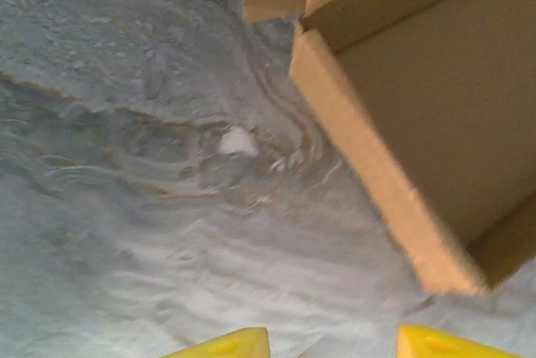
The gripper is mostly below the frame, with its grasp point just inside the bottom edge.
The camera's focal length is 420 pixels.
In the approach direction, what's the distance between the fingertips and the box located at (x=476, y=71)?
A. 24 cm
B. 15 cm
C. 38 cm
D. 61 cm
A
Give the lateral move that would center the gripper on the box.
A. right: 10 cm
B. left: 10 cm
A
